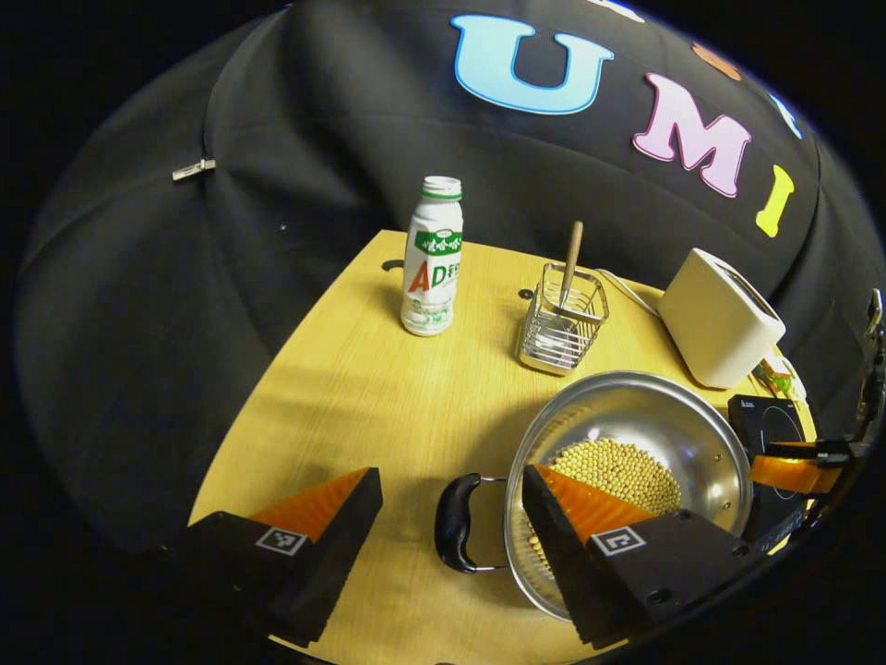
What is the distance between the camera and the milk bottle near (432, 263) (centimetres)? 28.1 cm
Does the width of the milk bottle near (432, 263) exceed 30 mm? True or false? True
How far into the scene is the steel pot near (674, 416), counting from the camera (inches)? 9.9 in
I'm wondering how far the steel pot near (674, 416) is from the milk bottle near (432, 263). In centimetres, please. 31.7 cm
